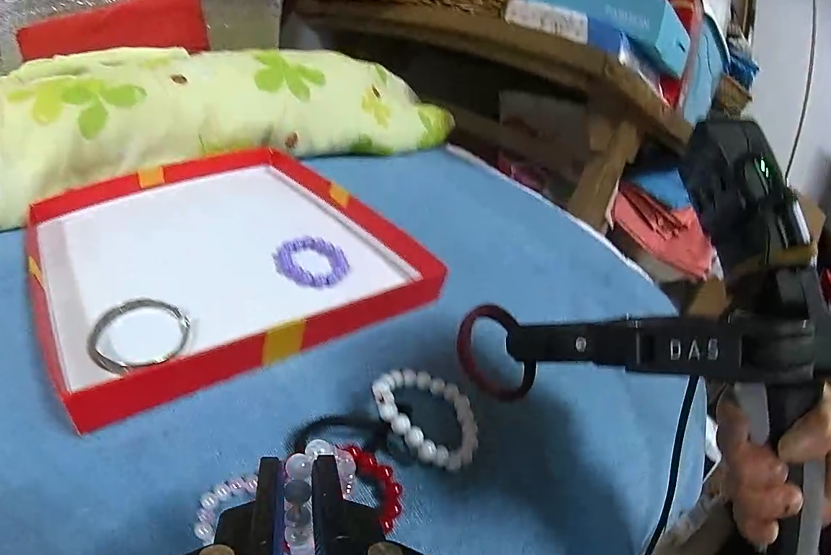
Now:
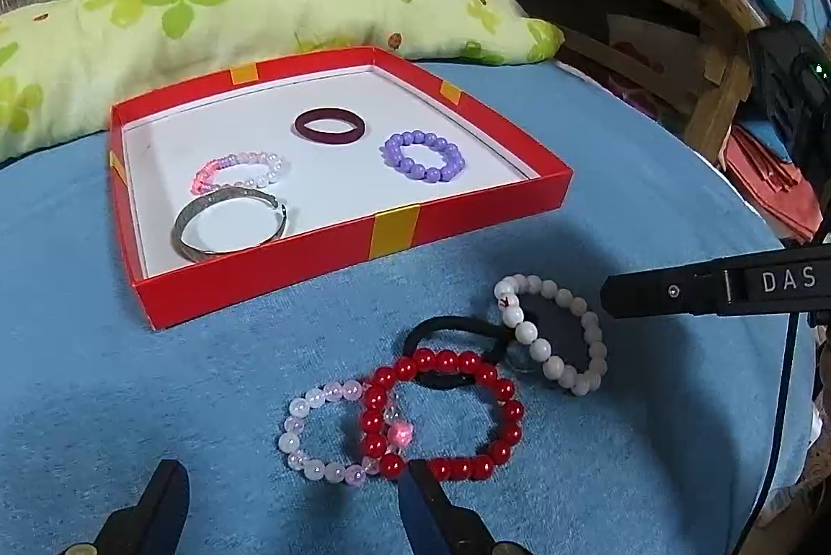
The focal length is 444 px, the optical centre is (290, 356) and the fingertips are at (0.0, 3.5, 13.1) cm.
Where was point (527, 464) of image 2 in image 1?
[409, 532]
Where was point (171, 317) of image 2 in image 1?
[93, 422]
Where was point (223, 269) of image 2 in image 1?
[136, 381]
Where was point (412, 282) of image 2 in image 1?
[301, 385]
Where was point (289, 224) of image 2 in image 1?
[191, 335]
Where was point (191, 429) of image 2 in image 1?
[116, 522]
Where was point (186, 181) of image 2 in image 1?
[98, 286]
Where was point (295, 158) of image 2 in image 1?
[196, 265]
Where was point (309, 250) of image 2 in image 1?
[210, 361]
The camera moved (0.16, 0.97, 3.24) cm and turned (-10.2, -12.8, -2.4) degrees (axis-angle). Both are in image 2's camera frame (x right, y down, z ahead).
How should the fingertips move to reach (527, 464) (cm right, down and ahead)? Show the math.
Match in image 1: (409, 532)
Lens distortion: too large to triangulate
Depth by eye ≈ 15.6 cm
Right of the camera ≈ 9.5 cm
Down from the camera ≈ 4.4 cm
Offset = (right, down, depth) − fingertips = (9.5, 4.4, 15.6) − (0.0, 3.5, 13.1) = (9.5, 0.9, 2.5) cm
Would closing now pinch that exact spot? no
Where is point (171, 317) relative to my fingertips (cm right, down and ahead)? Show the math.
Match in image 1: (93, 422)
Lens distortion: too large to triangulate
Depth by eye ≈ 20.3 cm
Right of the camera ≈ -5.6 cm
Down from the camera ≈ -1.8 cm
Offset = (right, down, depth) − fingertips = (-5.6, -1.8, 20.3) − (0.0, 3.5, 13.1) = (-5.6, -5.3, 7.2) cm
Would closing now pinch that exact spot? no
